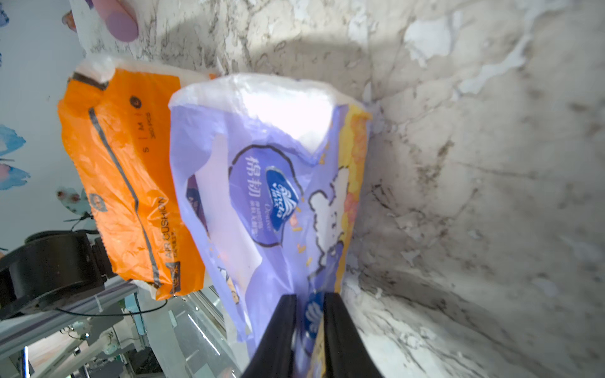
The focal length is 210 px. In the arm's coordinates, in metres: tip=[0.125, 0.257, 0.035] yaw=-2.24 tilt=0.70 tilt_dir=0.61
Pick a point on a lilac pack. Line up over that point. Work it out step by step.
Lilac pack: pixel (269, 137)
Where the gripper would land: (341, 271)
Offset right in the picture ≈ -0.014 m
Offset up in the picture ≈ 0.069 m
Picture right, in the arm's axes = (cos(yaw), sin(yaw)) = (cos(-2.24), sin(-2.24)) = (-0.620, -0.784)
Picture up, in the arm's axes = (-sin(yaw), cos(yaw)) = (0.784, -0.620)
Move = offset right × picture right + offset up × picture up = -0.014 × (-0.620, -0.784) + 0.069 × (0.784, -0.620) = (0.063, -0.032) m
Goal = tip + move = (0.125, 0.257) + (0.063, -0.032) = (0.188, 0.225) m
Length of the move = √(0.063² + (-0.032)²) = 0.071 m
Already lined up (within 0.02 m)? 0.071 ≥ 0.02, so no
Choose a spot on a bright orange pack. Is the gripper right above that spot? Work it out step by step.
Bright orange pack: pixel (114, 112)
Where the gripper would land: (341, 271)
Offset right in the picture ≈ -0.107 m
Offset up in the picture ≈ 0.079 m
Picture right, in the arm's axes = (cos(yaw), sin(yaw)) = (cos(-2.24), sin(-2.24)) = (-0.620, -0.784)
Picture up, in the arm's axes = (-sin(yaw), cos(yaw)) = (0.784, -0.620)
Move = offset right × picture right + offset up × picture up = -0.107 × (-0.620, -0.784) + 0.079 × (0.784, -0.620) = (0.128, 0.035) m
Goal = tip + move = (0.125, 0.257) + (0.128, 0.035) = (0.253, 0.292) m
Length of the move = √(0.128² + 0.035²) = 0.133 m
Lined up (within 0.02 m)? 0.133 ≥ 0.02, so no
